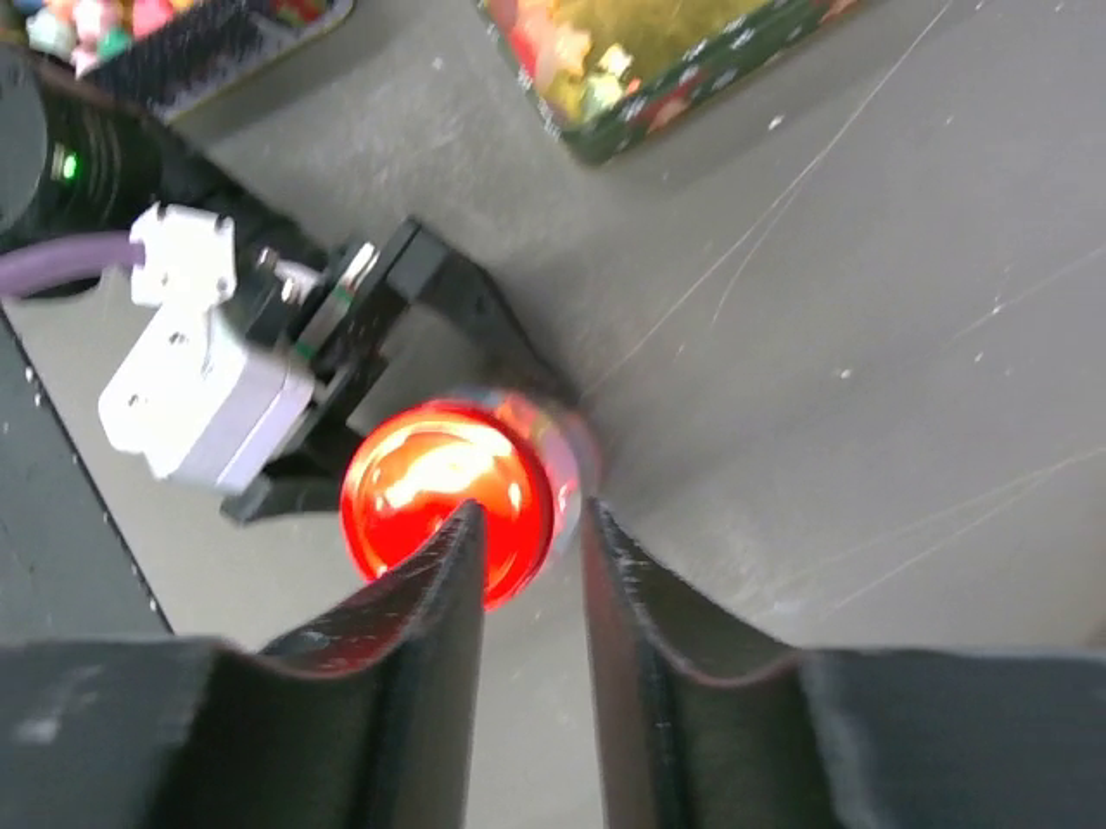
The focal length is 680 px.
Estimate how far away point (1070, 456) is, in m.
0.280
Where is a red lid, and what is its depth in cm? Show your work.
Position in the image: (439, 456)
Edge pixels: (345, 474), (550, 525)
Size in the image = sqrt((550 - 345)^2 + (525 - 474)^2) = 211 px
Physical size ≈ 6.4 cm
Depth = focal length * physical size / size in the image = 680 * 6.4 / 211 = 20.6 cm
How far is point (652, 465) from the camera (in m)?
0.316
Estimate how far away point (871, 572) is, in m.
0.300
